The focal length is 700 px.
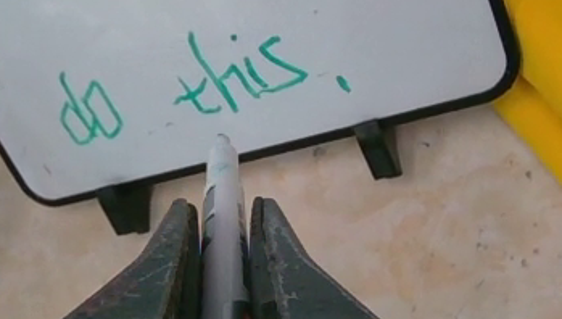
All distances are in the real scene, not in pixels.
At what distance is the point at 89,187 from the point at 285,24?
0.168m

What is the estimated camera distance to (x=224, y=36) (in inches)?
13.41

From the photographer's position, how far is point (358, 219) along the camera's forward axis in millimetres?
367

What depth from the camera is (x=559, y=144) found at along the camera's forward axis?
0.319 metres

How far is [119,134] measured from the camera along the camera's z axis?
391mm

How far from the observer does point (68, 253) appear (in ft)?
1.435

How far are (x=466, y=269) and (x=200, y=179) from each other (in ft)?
0.534

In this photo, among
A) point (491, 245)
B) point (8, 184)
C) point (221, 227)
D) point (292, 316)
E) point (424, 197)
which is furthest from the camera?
point (8, 184)

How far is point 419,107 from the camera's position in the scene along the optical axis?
33.2 cm

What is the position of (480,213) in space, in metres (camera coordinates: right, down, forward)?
(0.096, 0.026, 0.342)

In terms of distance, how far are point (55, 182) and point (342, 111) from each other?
18.9cm

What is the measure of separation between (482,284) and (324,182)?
0.098 metres

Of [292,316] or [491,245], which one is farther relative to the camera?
[491,245]

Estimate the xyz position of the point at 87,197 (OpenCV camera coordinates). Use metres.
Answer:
(-0.118, 0.023, 0.421)

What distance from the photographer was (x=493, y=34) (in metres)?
0.305

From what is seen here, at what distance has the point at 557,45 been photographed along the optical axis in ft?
0.978

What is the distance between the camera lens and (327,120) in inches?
13.75

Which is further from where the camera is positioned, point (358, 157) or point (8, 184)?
point (8, 184)

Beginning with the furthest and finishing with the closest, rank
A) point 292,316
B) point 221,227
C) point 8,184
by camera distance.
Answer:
point 8,184 > point 221,227 > point 292,316

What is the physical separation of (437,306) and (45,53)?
0.243 meters

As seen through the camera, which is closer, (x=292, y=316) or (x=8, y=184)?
(x=292, y=316)

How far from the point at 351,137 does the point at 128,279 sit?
296 mm

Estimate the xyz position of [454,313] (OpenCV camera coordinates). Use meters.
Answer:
(0.080, 0.071, 0.330)
